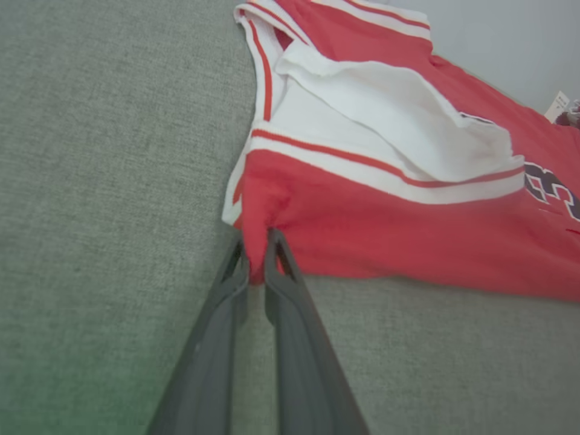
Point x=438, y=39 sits 23.0 in from the camera.
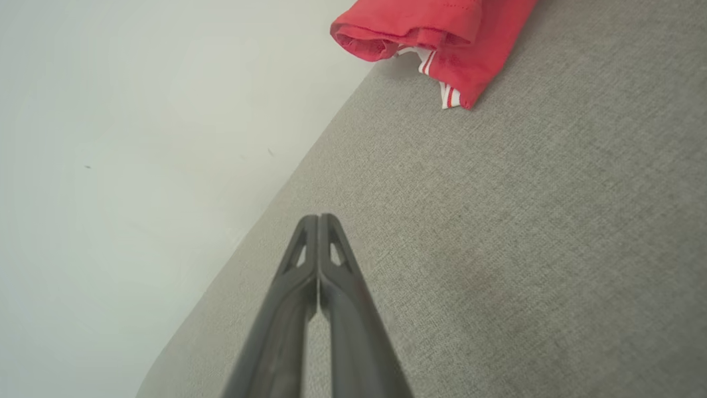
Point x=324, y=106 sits 22.1 in from the camera.
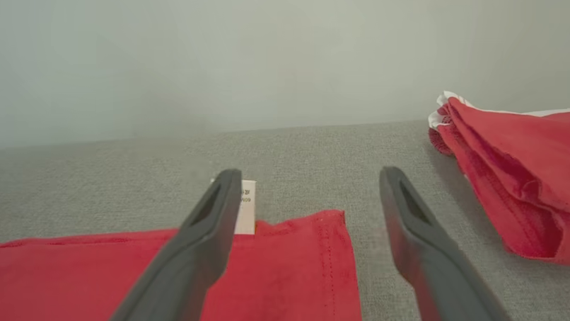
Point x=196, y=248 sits 3.2 in from the camera.
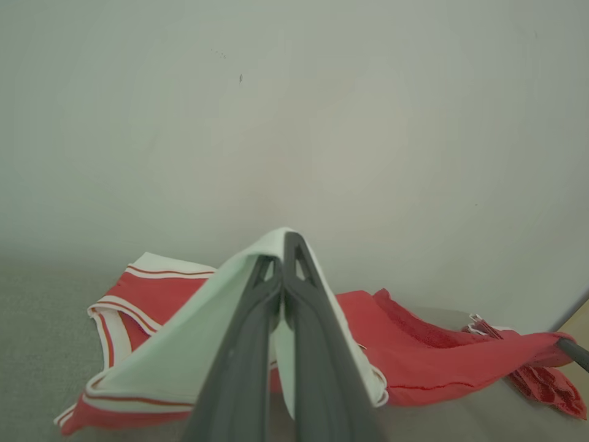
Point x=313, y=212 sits 21.2 in from the camera.
